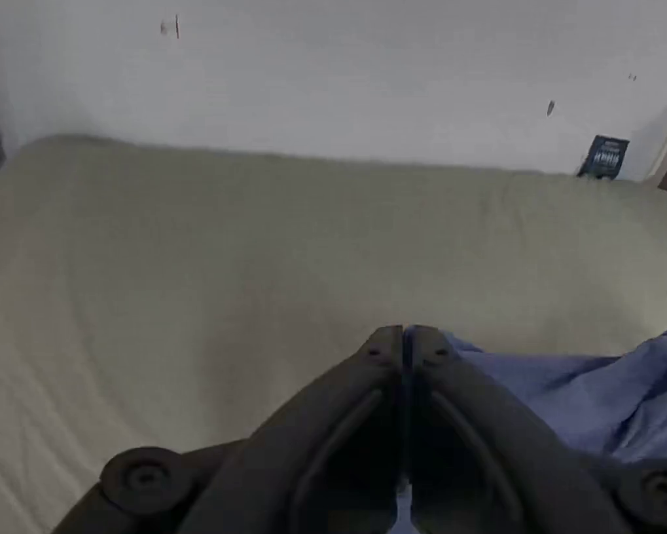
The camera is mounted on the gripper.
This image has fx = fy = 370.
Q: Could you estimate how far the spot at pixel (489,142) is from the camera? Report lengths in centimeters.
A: Estimated at 89.8 centimeters.
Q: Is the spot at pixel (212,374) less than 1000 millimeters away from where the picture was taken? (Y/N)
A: Y
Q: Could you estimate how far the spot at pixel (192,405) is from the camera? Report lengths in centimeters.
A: 44.0 centimeters.
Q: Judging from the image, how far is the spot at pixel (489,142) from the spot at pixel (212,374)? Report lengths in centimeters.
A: 86.0 centimeters
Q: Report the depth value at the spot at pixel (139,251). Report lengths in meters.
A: Close to 0.592 meters.
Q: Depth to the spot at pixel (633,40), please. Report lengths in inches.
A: Its depth is about 25.5 inches.
